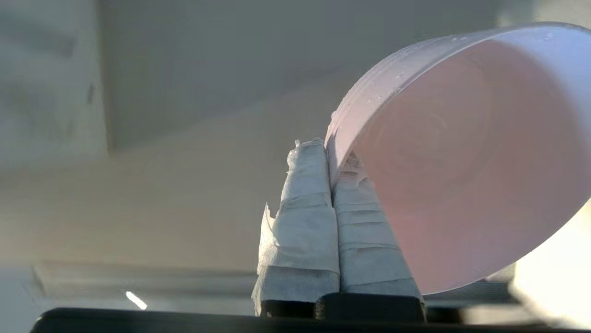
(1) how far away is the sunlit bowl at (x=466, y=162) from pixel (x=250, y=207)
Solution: around 365 mm
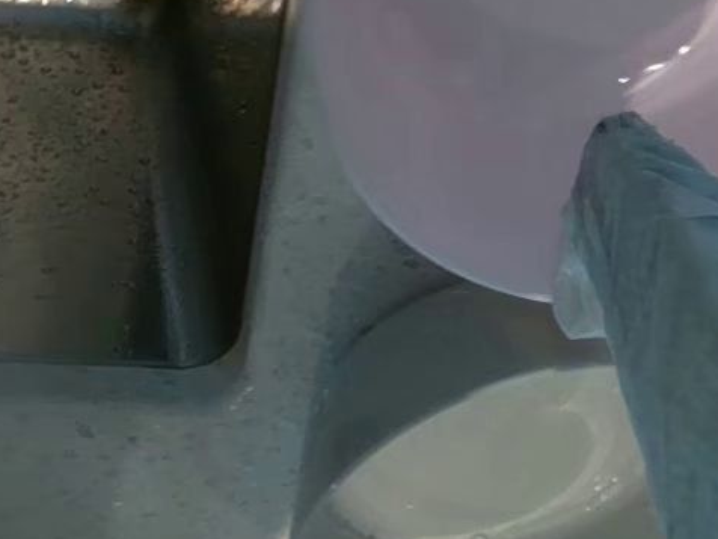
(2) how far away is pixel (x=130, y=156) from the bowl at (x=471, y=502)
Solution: around 164 mm
